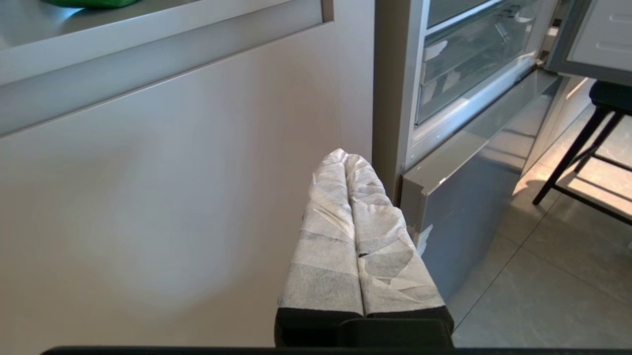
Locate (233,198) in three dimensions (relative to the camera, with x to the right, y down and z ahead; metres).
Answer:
(-0.093, 0.021, 0.364)

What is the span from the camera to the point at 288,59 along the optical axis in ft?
1.069

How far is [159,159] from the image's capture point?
285 mm

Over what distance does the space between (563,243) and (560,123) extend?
0.643 m

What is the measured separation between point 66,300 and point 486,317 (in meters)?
1.251

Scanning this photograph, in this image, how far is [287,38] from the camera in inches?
12.31

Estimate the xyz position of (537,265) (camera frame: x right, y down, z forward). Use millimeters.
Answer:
(875, 337, 1260)

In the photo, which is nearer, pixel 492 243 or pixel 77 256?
pixel 77 256

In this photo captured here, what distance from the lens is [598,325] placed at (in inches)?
43.18

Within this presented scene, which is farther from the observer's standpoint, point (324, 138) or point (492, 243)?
point (492, 243)

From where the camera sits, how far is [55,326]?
0.960ft

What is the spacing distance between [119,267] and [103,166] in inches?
4.35

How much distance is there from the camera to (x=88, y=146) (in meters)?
0.243

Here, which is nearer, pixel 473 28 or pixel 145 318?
pixel 145 318

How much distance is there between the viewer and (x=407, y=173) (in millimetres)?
560

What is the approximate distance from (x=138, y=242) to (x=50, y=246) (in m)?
0.067

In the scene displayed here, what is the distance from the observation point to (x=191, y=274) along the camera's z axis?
1.233 ft
